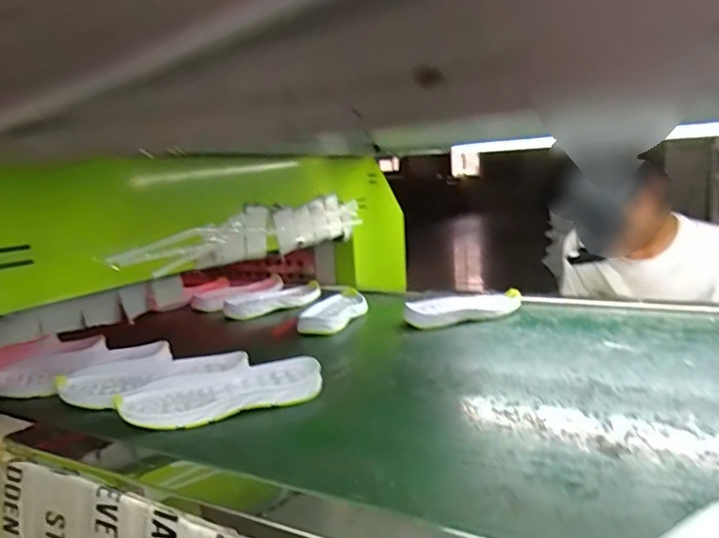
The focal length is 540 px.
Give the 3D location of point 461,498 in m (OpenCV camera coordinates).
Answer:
(0.074, 0.166, 0.391)

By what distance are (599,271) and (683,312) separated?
56.0 centimetres

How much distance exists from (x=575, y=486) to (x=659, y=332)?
1.448 ft

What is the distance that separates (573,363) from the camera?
64.7cm

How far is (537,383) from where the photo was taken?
596mm

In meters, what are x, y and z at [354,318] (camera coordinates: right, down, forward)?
(-0.009, 0.083, 0.908)

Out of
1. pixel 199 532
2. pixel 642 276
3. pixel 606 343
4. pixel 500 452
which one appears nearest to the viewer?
pixel 199 532

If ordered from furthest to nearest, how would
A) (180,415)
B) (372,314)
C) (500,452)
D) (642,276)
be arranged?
(642,276) → (372,314) → (180,415) → (500,452)

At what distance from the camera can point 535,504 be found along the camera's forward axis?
1.244ft

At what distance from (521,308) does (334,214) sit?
0.408 m

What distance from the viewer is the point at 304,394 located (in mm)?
586

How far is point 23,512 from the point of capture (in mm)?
481

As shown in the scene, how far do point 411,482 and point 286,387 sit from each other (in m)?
0.202

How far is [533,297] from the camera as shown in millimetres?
952

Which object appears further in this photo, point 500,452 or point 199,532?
point 500,452

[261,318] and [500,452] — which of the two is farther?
[261,318]

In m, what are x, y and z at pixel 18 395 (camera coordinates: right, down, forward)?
(-0.403, 0.150, 0.637)

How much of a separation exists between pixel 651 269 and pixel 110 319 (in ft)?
4.039

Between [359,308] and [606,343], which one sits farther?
[359,308]

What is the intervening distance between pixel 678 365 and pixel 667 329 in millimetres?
148

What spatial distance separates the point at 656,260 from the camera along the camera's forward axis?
1340 mm

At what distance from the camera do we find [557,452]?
446 mm

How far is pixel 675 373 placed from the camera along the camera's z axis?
60.1cm
